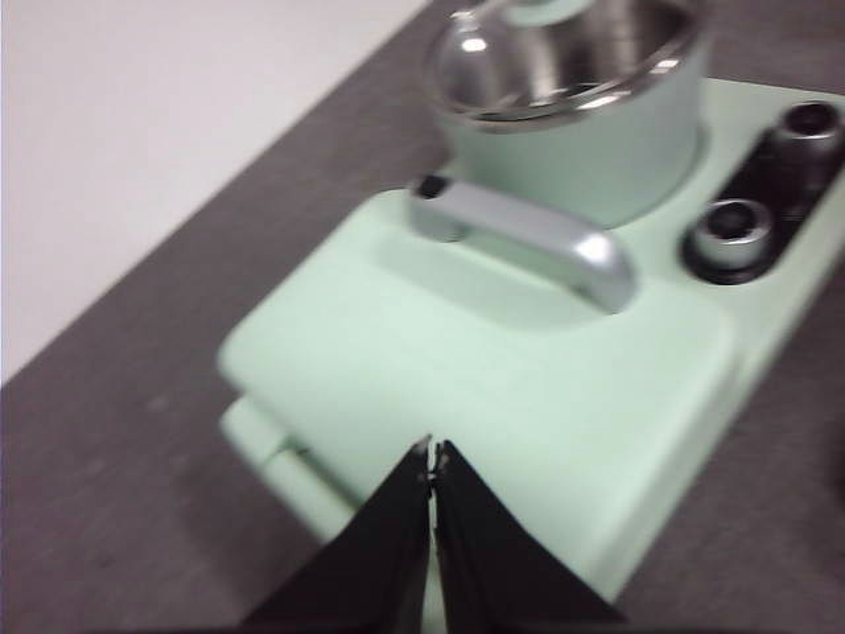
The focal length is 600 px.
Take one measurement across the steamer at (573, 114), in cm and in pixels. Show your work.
Real size ≈ 14.5 cm
Edges: (439, 114), (699, 114)
Size in the image = 699 − 439 = 260 px
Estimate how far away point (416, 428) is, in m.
0.289
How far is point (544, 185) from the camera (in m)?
0.336
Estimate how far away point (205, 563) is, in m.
0.391
